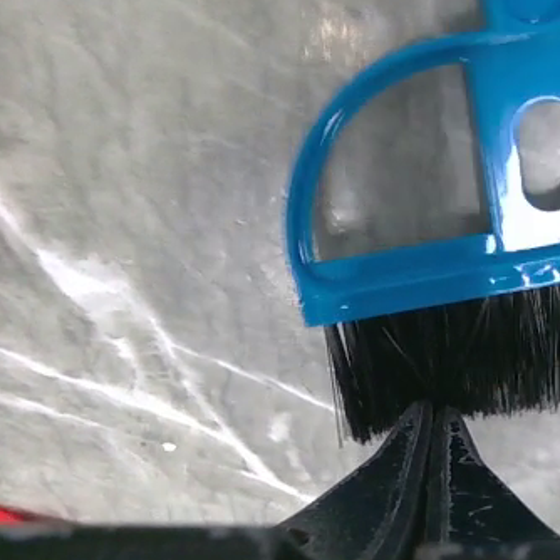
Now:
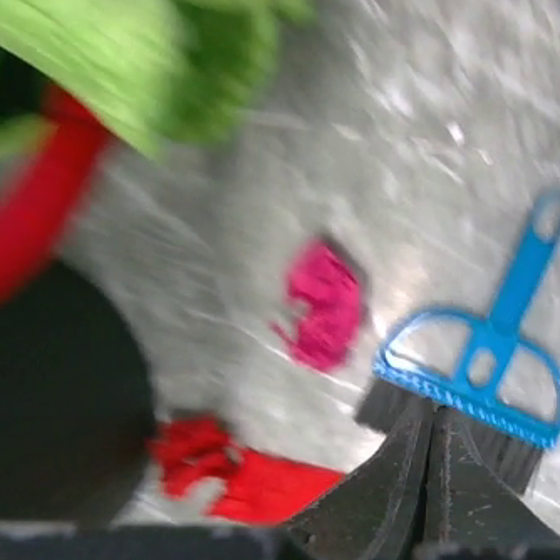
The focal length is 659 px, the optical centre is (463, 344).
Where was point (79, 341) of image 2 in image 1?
out of view
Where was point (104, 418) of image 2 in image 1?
out of view
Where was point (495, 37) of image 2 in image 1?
out of view
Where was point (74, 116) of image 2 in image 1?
out of view
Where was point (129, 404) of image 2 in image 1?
out of view
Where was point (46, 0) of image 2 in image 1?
out of view
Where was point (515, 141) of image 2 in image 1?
out of view
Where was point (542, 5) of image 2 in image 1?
out of view
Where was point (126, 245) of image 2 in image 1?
out of view
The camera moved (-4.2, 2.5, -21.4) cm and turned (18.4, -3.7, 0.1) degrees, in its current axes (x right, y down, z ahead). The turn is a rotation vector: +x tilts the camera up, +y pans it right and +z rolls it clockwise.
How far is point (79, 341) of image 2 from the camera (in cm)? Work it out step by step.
In image 1: out of view, so can't triangulate
Depth by eye ≈ 31.0 cm
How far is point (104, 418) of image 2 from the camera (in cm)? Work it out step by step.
In image 1: out of view, so can't triangulate
Depth by eye ≈ 31.4 cm
